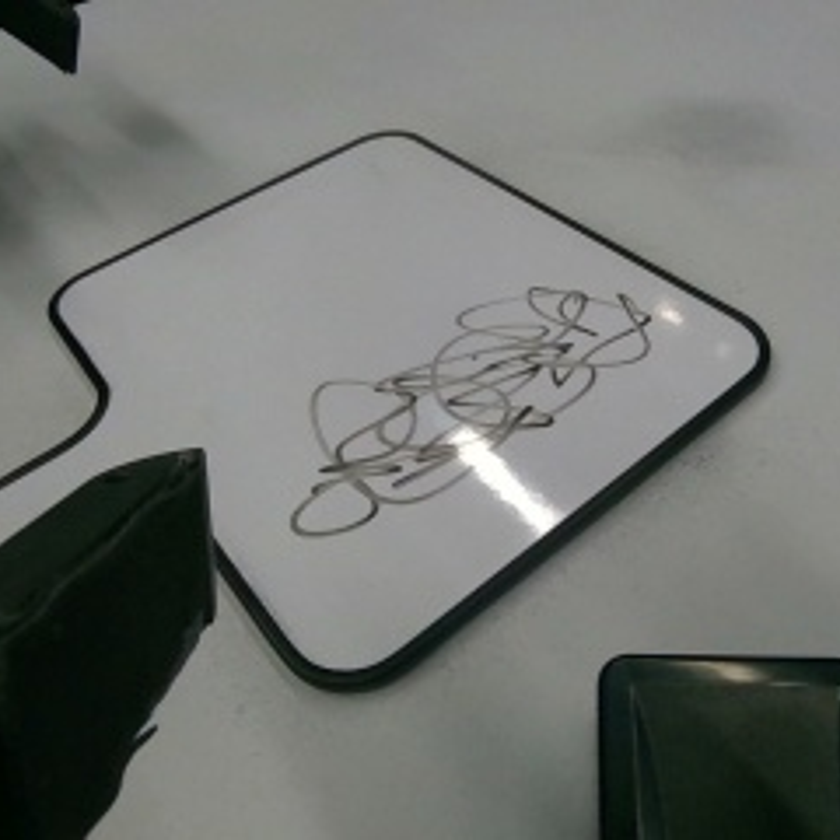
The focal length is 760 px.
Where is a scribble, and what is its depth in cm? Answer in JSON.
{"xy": [400, 428], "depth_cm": 21.5}
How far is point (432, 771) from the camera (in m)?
0.156
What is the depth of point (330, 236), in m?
0.282
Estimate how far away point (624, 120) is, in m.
0.324
